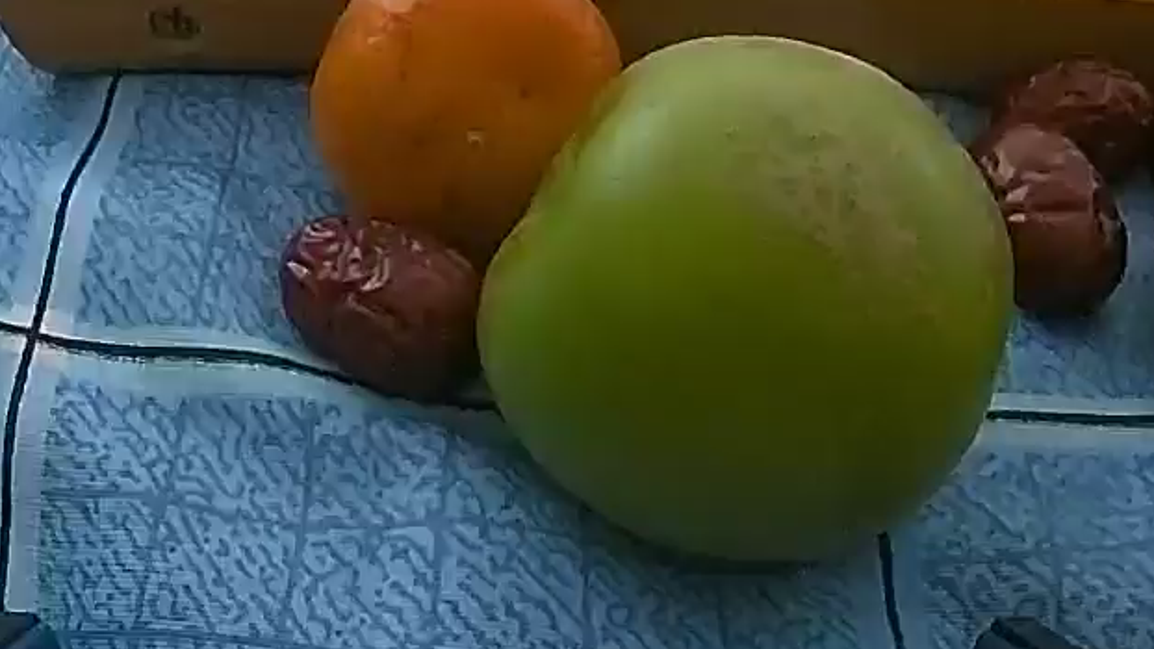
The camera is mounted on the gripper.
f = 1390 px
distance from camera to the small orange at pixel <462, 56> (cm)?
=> 16.9 cm
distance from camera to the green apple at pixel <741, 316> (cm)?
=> 13.2 cm
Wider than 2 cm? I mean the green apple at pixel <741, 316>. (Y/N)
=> Y
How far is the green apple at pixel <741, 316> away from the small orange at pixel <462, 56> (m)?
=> 0.056 m
